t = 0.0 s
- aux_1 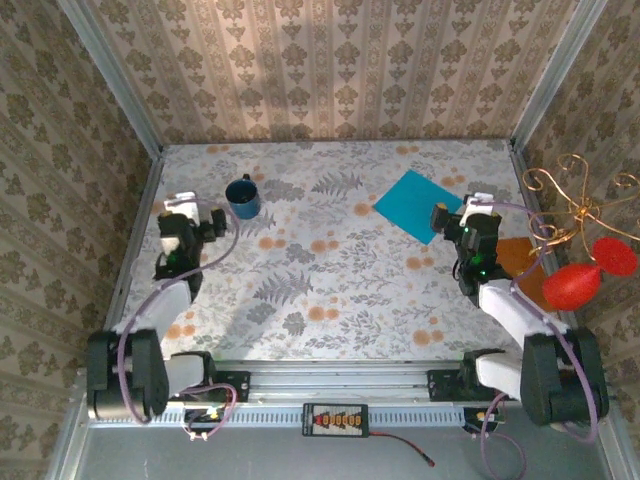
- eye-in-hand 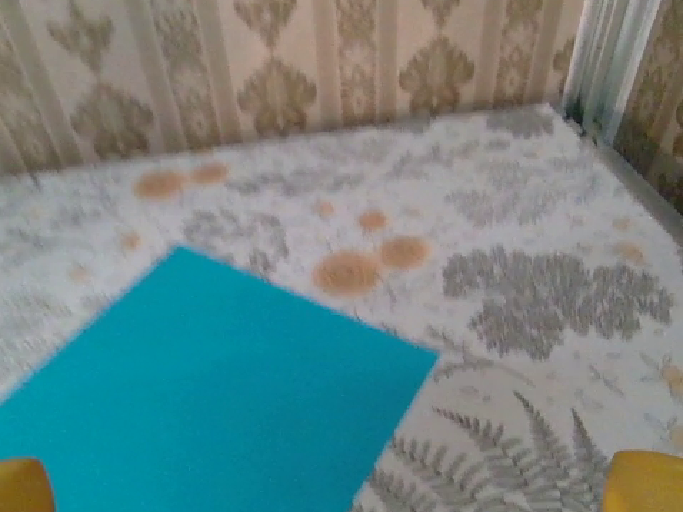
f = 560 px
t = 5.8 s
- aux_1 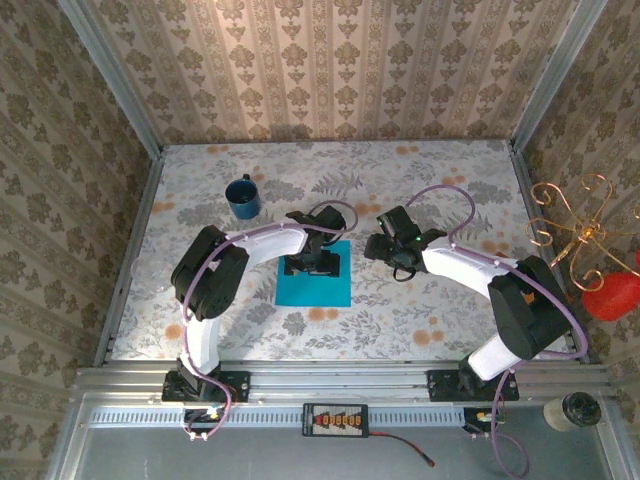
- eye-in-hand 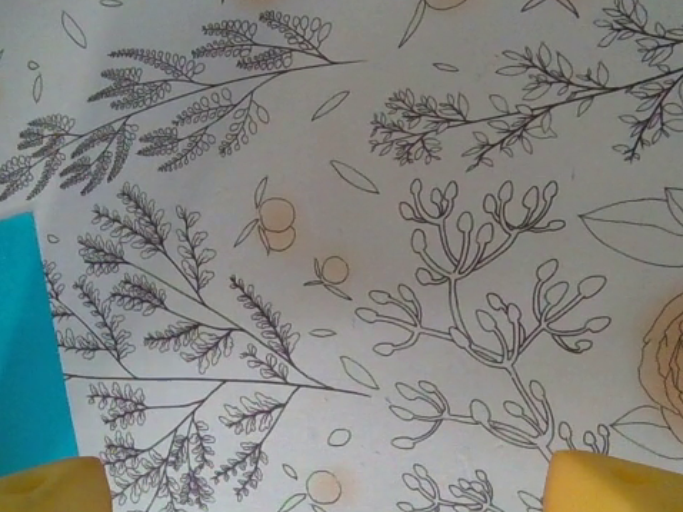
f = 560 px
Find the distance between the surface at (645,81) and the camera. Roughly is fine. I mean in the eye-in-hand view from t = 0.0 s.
0.48 m

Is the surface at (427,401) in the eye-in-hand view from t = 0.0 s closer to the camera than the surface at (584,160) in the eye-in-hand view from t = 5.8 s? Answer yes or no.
No

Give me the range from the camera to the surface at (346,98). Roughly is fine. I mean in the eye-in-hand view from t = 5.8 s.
0.14 m

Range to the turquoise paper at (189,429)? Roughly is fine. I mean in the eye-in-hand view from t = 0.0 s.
0.28 m

